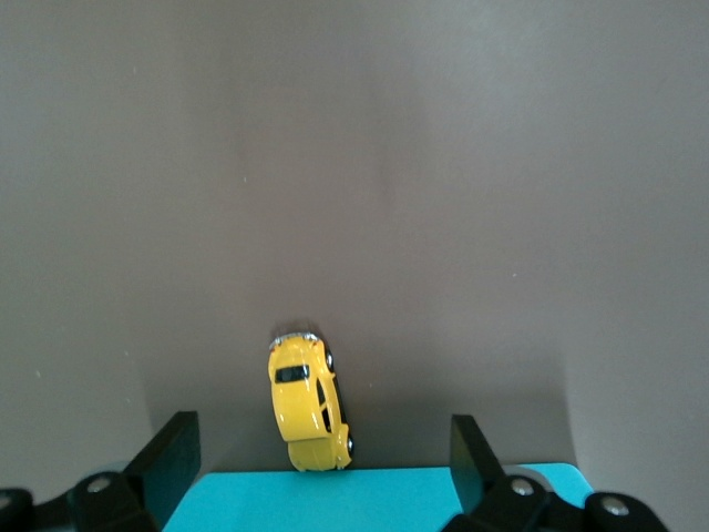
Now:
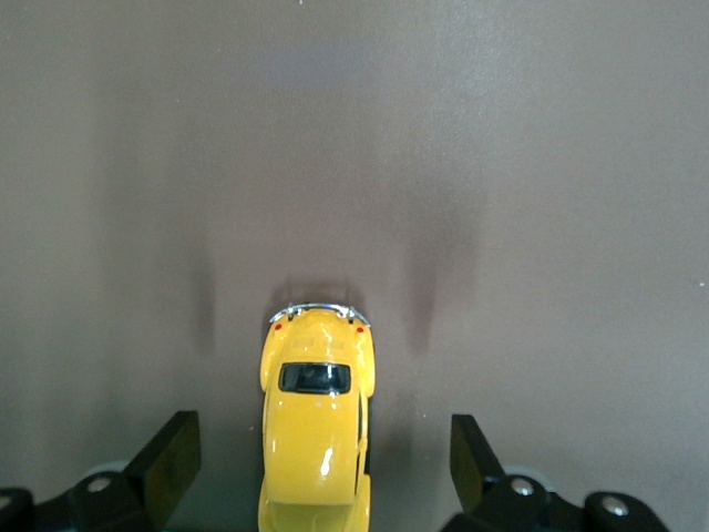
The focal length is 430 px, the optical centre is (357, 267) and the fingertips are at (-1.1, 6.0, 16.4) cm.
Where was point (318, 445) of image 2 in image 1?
[299, 408]
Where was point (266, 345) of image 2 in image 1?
[269, 360]
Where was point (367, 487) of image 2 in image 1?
[344, 427]
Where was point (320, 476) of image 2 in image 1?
[304, 423]
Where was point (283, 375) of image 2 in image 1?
[277, 375]
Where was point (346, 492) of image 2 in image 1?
[320, 431]
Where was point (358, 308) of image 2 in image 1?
[315, 332]
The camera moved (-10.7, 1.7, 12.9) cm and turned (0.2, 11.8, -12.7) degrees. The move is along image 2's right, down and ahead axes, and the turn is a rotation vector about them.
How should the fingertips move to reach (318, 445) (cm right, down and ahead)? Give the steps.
Match in image 1: (299, 408)
Lens distortion: small
Without the rotation = (299, 408) rotated by (-0.2, -11.8, 12.7) degrees = (173, 391)
Shift in x = 173 − 318 = -145 px
Pixels from centre = 173 − 357 = -184 px
Depth = (focal length × move right − pixels from centre × move ahead) / shift = (430 × (-10.7) − (-184) × 12.9) / (-145) = (-4601 − (-2373.6)) / (-145) = -2227.4 / (-145) = 15.4 cm
Right of the camera = (x − centre x) × depth / focal length = (318 − 357) × 15.4 / 430 = -1.4 cm
Down from the camera = (y − centre y) × depth / focal length = (445 − 267) × 15.4 / 430 = 6.4 cm
From the fingertips = (right, down, depth) − fingertips = (-1.4, 6.4, 15.4) − (-1.1, 6.0, 16.4) = (-0.3, 0.4, -1.0) cm
Between the fingers? yes
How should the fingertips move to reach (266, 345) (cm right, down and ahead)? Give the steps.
Match in image 1: (269, 360)
Lens distortion: small
Without the rotation = (269, 360) rotated by (-0.2, -11.8, 12.7) degrees = (151, 335)
Shift in x = 151 − 266 = -115 px
Pixels from centre = 151 − 357 = -206 px
Depth = (focal length × move right − pixels from centre × move ahead) / shift = (430 × (-10.7) − (-206) × 12.9) / (-115) = (-4601 − (-2657.4)) / (-115) = -1943.6 / (-115) = 16.9 cm
Right of the camera = (x − centre x) × depth / focal length = (266 − 357) × 16.9 / 430 = -3.6 cm
Down from the camera = (y − centre y) × depth / focal length = (345 − 267) × 16.9 / 430 = 3.1 cm
From the fingertips = (right, down, depth) − fingertips = (-3.6, 3.1, 16.9) − (-1.1, 6.0, 16.4) = (-2.5, -2.9, 0.5) cm
Between the fingers? no
